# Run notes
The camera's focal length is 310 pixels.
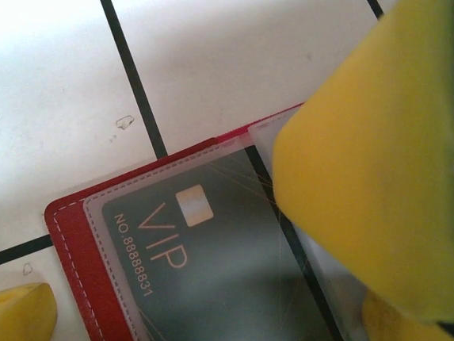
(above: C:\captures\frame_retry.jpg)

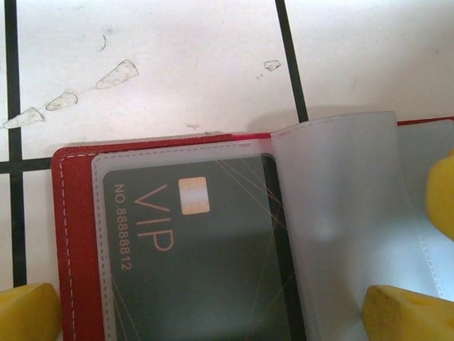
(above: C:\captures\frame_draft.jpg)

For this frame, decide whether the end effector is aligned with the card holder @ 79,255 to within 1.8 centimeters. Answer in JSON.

{"value": false}

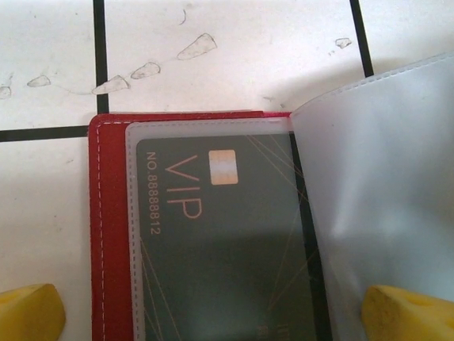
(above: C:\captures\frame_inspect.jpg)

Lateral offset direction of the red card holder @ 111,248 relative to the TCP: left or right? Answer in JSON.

{"value": "left"}

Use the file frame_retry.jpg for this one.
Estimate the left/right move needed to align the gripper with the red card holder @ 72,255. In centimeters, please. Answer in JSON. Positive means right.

{"right_cm": -4}

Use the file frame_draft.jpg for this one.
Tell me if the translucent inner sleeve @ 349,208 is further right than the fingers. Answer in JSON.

{"value": true}

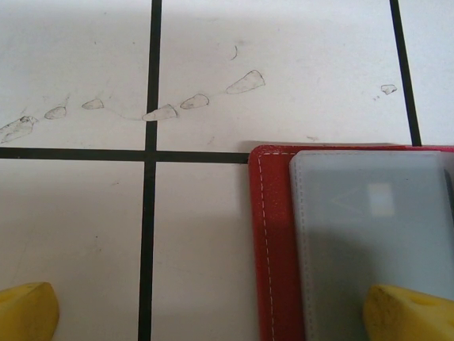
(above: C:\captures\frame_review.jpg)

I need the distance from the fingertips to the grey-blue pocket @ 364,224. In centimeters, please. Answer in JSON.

{"value_cm": 6}

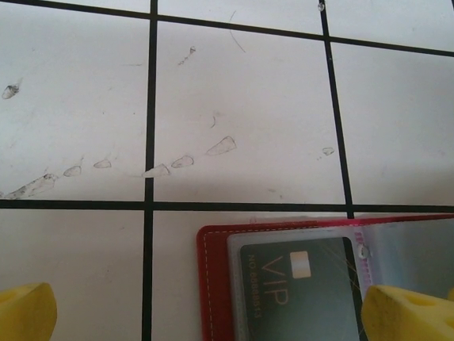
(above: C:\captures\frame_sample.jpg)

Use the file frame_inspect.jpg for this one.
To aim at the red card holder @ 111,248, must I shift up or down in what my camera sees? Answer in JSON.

{"value": "up"}

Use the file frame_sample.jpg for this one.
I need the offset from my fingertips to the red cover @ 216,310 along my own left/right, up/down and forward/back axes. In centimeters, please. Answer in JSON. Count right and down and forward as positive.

{"right_cm": 0, "down_cm": 3, "forward_cm": 2}

